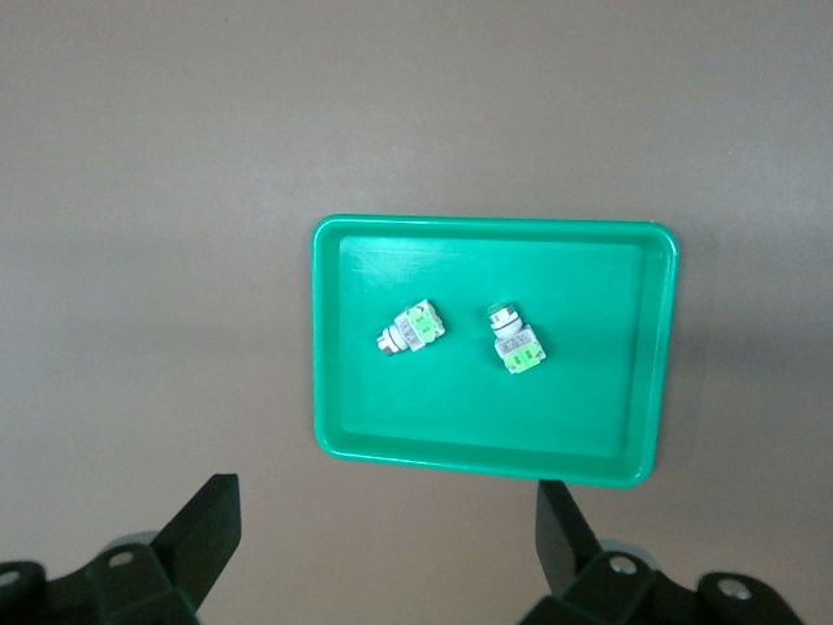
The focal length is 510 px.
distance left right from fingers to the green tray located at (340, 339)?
2.9 inches to the left
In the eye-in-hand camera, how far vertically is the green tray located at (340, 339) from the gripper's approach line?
0.3 inches up
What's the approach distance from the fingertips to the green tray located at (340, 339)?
14.4 inches
